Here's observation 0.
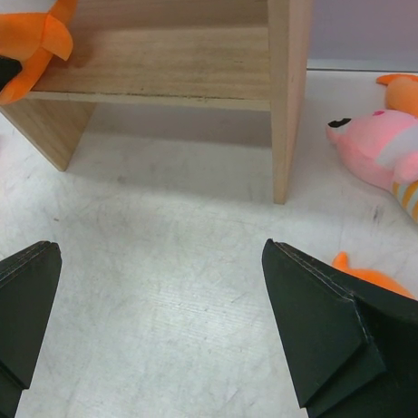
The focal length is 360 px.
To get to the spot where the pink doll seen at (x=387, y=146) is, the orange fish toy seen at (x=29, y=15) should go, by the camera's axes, 40.5 centimeters to the right, 13.4 centimeters down and 3.8 centimeters forward.
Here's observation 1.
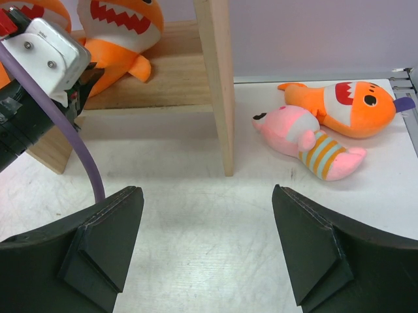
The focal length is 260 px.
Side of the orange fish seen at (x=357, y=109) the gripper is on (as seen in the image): left
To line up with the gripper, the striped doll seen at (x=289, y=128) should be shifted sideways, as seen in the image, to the left.
